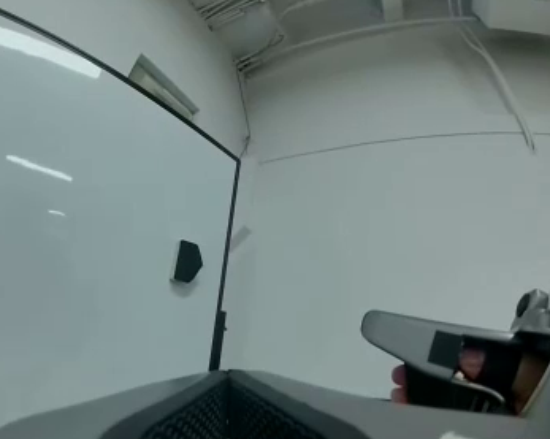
I need to know: is the surface at (444, 317) nearer the camera than the surface at (325, 192) is? -> yes
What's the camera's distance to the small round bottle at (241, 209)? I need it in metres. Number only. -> not visible
Could you figure out which of the surface at (359, 236) and the surface at (332, 68) is farther away? -> surface at (332, 68)
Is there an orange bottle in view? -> no
